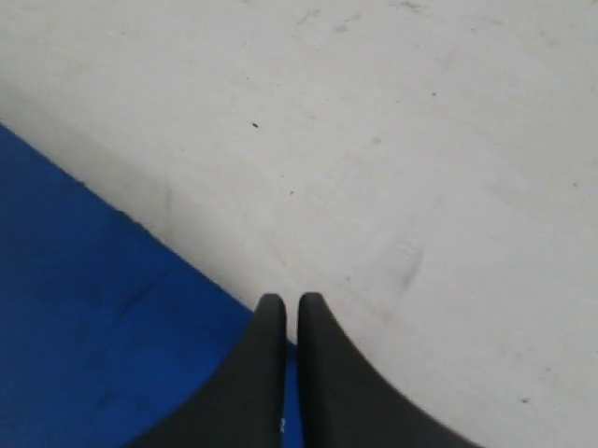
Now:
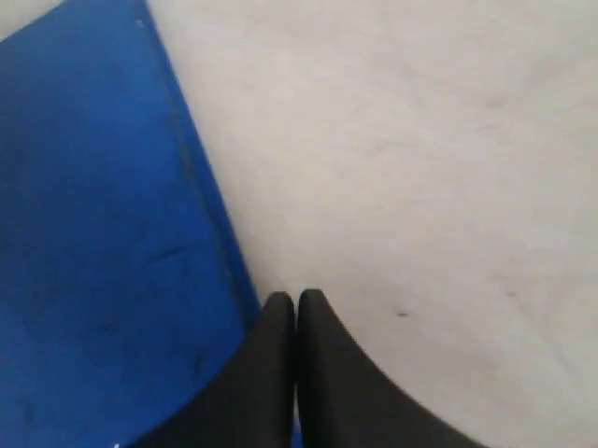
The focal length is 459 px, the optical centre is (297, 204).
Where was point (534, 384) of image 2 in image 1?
out of view
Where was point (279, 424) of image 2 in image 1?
on the gripper
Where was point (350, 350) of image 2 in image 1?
on the gripper
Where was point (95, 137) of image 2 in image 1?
out of view
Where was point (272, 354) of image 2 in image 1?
on the gripper
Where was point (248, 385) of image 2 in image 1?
on the gripper
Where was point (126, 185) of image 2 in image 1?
out of view
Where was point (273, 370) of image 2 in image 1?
on the gripper
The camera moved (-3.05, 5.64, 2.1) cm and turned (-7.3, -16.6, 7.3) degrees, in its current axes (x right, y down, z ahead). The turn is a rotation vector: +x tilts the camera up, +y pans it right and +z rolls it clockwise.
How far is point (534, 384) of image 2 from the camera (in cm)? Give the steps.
Same point in image 1: out of view, so can't triangulate
Estimated depth ≈ 10.6 cm
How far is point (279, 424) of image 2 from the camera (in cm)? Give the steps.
Same point in image 1: it moves with the camera, so can't triangulate
Estimated depth ≈ 6.4 cm
